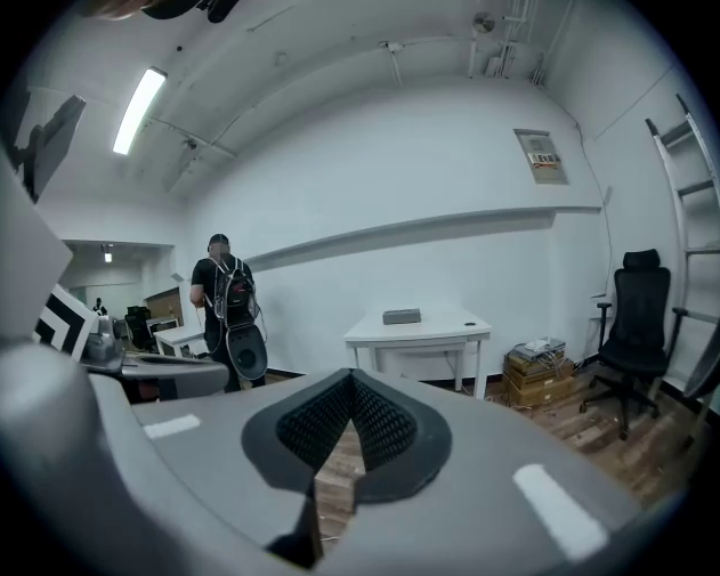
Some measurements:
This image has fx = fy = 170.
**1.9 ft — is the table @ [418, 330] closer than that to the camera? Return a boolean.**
False

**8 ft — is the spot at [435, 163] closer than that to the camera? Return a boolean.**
True

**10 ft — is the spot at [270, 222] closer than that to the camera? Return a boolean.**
True

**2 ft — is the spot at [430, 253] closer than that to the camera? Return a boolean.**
False

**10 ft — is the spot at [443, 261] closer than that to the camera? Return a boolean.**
True

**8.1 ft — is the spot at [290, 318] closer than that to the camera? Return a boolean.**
True

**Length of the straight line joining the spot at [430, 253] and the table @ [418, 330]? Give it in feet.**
Approximately 2.4 ft

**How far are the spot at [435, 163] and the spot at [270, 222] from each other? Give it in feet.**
Approximately 5.5 ft

